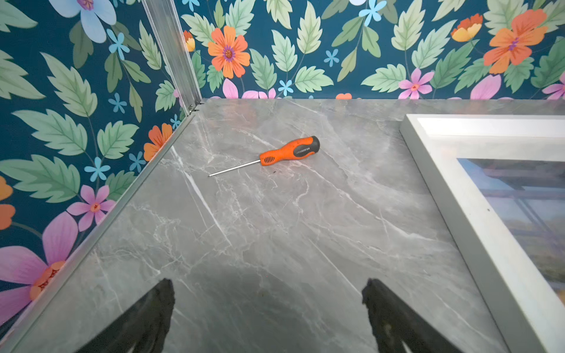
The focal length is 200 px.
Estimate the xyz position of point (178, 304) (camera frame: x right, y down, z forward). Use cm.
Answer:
(-8.0, 10.1, 16.7)

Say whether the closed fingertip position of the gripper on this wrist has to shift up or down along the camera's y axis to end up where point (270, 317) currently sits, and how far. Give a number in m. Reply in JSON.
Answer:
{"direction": "down", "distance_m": 0.053}

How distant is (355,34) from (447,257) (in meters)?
0.372

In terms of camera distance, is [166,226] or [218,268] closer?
[218,268]

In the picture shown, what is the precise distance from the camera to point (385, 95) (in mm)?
419

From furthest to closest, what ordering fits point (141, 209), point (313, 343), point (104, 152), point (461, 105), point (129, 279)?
point (461, 105)
point (104, 152)
point (141, 209)
point (129, 279)
point (313, 343)

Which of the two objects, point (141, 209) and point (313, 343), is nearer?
point (313, 343)

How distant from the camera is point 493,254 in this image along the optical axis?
15.8cm

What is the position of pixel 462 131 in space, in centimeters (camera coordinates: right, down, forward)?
(28.3, -6.6, 29.2)

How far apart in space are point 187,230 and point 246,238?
0.066 meters

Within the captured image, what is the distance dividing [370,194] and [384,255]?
6.9 centimetres

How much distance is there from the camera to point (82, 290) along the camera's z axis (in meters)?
0.181

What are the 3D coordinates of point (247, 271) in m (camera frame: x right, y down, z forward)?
(-0.023, 0.081, 0.182)

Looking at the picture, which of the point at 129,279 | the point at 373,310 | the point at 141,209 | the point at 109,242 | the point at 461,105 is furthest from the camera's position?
the point at 461,105

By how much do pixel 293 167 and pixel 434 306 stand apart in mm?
187

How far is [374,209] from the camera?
21.6cm

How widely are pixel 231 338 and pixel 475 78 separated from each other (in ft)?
1.816

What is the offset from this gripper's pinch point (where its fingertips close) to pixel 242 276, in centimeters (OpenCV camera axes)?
(-2.7, 3.2, 8.5)

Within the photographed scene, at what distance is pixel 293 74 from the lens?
1.423 feet

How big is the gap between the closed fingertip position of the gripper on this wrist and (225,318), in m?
0.092

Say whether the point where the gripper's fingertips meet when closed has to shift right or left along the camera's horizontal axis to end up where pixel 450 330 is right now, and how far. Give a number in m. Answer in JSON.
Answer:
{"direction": "right", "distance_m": 0.132}

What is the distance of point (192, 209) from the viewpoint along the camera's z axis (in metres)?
0.235

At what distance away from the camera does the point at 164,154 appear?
0.313m

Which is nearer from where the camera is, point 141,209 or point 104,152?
point 141,209

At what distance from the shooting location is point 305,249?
192 millimetres

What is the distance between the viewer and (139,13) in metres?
0.347

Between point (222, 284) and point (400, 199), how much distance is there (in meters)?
0.207
